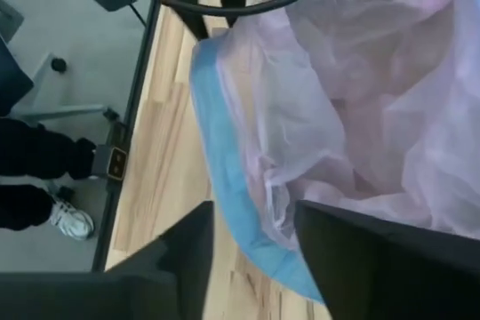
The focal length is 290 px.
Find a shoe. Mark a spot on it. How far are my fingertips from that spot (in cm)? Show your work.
Where the fingertips would meet: at (255, 210), depth ~ 10.9 cm
Shoe: at (66, 218), depth ~ 113.1 cm
Forward = object depth - fingertip depth = 113.1 - 10.9 = 102.2 cm
Right of the fingertips ~ -64.8 cm
Down from the fingertips ~ 20.6 cm
Straight-line distance = sqrt(forward**2 + right**2 + down**2) = sqrt(102.2**2 + (-64.8)**2 + 20.6**2) = 122.8 cm
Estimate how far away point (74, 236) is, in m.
1.138
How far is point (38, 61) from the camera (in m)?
1.376
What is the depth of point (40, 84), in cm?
130.9
